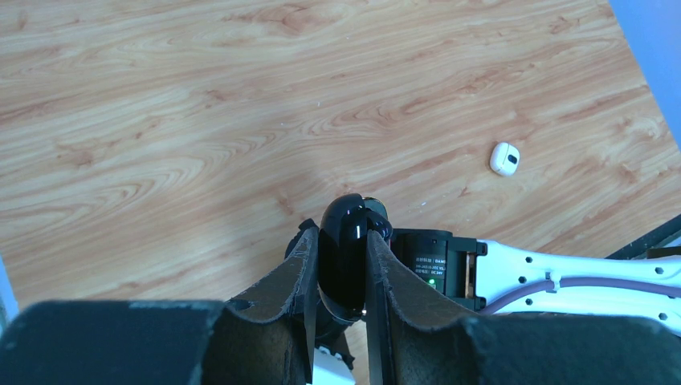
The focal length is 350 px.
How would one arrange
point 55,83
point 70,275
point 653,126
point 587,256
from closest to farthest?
point 70,275 → point 55,83 → point 587,256 → point 653,126

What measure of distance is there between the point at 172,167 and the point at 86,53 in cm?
18.9

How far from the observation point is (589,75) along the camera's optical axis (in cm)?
67.4

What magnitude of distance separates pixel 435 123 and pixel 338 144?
17.0 cm

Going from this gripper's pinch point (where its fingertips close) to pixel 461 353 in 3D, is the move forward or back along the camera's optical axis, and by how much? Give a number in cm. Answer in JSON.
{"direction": "back", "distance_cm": 10.7}

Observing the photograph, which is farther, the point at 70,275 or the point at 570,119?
the point at 570,119

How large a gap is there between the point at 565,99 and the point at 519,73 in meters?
0.11

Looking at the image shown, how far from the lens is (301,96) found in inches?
20.36

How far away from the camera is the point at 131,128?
45.1 centimetres

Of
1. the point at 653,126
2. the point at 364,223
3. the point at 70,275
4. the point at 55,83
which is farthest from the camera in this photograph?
the point at 653,126

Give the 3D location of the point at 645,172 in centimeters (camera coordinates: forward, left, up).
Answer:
(66.6, -58.0, 4.5)

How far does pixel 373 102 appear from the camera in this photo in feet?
1.79

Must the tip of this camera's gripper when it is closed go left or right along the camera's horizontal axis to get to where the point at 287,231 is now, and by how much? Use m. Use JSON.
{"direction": "left", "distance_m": 0.081}

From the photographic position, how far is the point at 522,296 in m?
0.28

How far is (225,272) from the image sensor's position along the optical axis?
451 millimetres

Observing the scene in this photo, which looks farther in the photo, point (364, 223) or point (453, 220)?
point (453, 220)

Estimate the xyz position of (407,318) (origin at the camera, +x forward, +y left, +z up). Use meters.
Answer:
(0.069, -0.012, -0.024)

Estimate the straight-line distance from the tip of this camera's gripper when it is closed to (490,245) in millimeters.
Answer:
194

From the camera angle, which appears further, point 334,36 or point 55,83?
point 334,36

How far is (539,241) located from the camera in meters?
0.58

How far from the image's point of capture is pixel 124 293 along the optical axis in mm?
418

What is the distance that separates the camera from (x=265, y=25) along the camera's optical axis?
522 millimetres

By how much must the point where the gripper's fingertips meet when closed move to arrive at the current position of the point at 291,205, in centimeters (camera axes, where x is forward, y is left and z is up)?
(33.7, 7.6, 0.3)

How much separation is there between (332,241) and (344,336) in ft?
0.93

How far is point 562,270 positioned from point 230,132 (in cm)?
42.1

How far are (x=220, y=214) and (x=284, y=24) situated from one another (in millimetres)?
305

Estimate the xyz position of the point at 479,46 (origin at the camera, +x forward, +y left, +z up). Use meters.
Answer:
(0.617, -0.238, 0.266)
